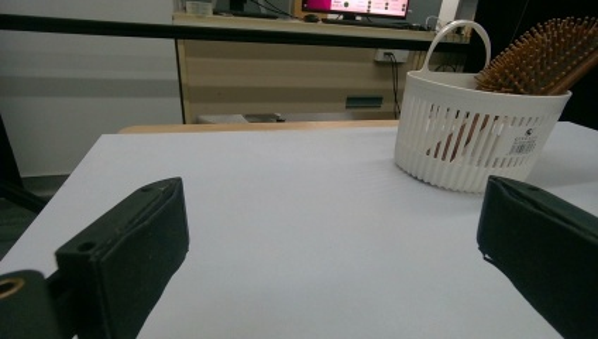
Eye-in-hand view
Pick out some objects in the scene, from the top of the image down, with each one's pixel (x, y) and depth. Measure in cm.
black computer mouse: [309, 17], 147.9 cm
brown hairbrush: [553, 55], 30.9 cm
white plastic basket: [452, 134], 28.3 cm

